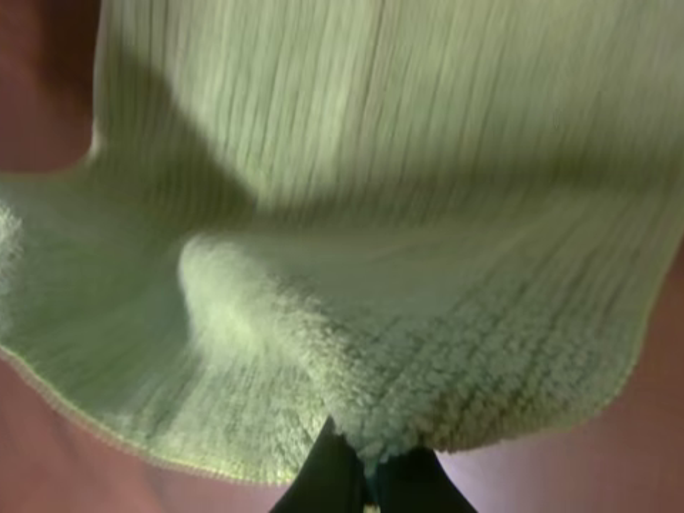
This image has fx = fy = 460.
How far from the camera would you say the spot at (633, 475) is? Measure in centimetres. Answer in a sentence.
The distance between the camera and the spot at (633, 475) comes out to 16.5 cm.
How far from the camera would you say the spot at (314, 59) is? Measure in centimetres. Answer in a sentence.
The distance between the camera and the spot at (314, 59) comes out to 20.5 cm.
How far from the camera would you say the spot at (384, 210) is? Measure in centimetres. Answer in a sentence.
The distance between the camera and the spot at (384, 210) comes out to 19.5 cm.
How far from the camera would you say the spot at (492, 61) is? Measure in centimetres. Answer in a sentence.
The distance between the camera and the spot at (492, 61) comes out to 17.4 cm.
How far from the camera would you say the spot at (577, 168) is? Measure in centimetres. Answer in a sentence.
The distance between the camera and the spot at (577, 168) comes out to 16.7 cm.
